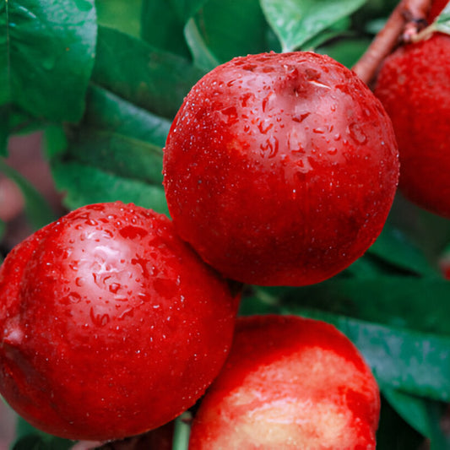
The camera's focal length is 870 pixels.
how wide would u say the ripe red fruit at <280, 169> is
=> My estimate is 5.9 centimetres.
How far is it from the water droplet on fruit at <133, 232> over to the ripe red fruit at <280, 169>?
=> ~4.5 centimetres
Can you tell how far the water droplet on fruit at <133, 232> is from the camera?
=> It's about 22.9 centimetres away.
